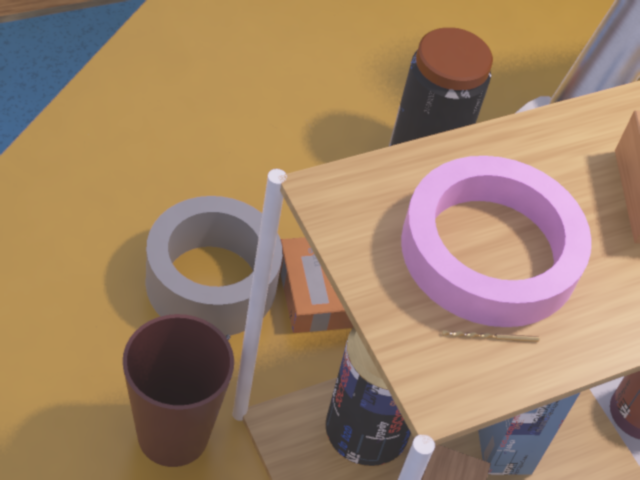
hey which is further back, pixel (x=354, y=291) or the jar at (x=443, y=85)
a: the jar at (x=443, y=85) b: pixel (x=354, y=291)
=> a
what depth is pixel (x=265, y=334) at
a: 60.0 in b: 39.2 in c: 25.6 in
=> b
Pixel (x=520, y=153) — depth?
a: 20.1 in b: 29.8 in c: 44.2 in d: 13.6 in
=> b
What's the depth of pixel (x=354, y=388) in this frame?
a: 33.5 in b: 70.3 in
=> a
